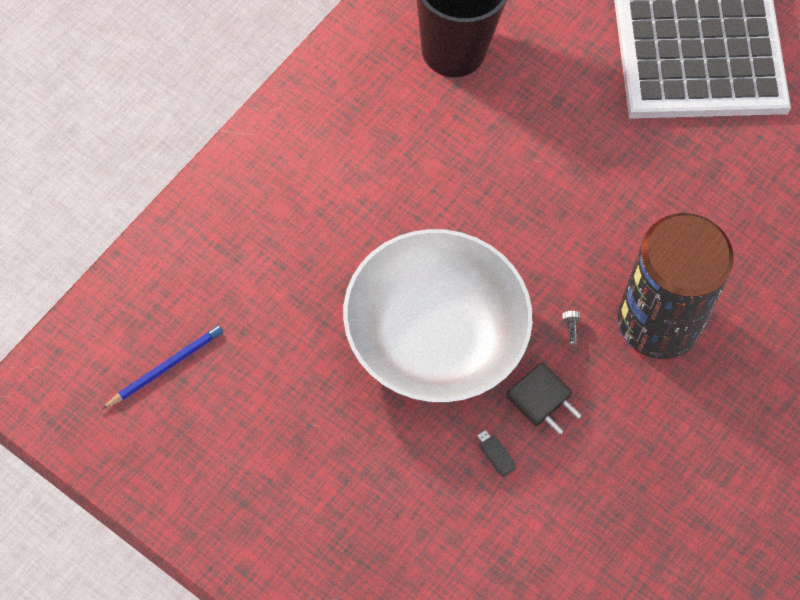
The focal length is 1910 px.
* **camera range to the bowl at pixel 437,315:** 1.45 m.
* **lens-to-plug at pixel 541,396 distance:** 1.42 m.
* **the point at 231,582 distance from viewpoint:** 1.36 m.
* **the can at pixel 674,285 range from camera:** 1.34 m.
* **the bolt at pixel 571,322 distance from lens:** 1.45 m.
